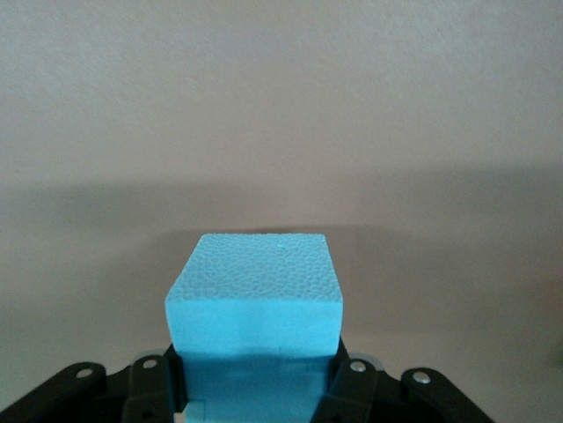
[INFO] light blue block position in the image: (x=253, y=303)
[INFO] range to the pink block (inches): no pink block in this image
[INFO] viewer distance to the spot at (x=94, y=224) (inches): 8.4
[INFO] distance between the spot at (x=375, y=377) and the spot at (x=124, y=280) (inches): 7.0
